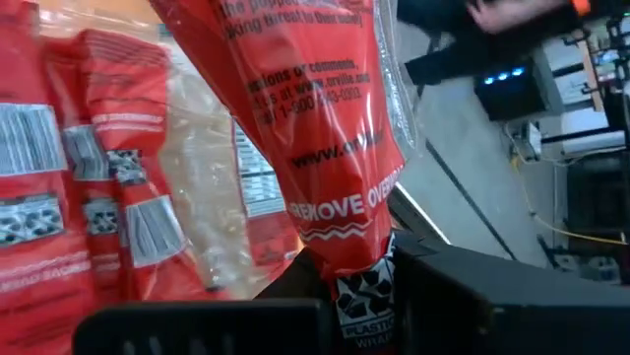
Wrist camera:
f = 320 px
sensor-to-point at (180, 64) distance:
16.6 centimetres
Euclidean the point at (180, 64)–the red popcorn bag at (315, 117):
13.3 centimetres
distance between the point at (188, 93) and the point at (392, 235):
13.9 centimetres
